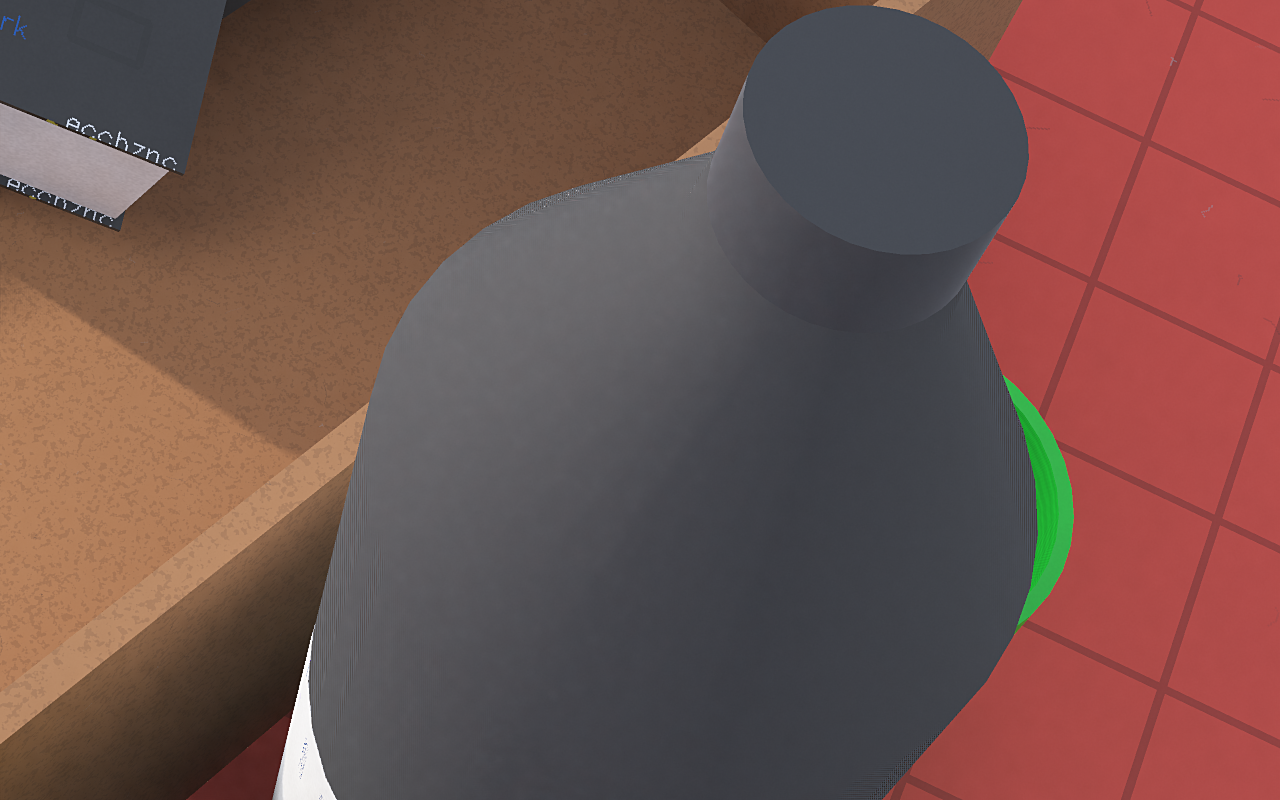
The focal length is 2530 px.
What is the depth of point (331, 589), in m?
0.350
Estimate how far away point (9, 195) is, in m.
0.582
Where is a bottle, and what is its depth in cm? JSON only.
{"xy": [696, 463], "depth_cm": 27.7}
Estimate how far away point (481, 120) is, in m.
0.618
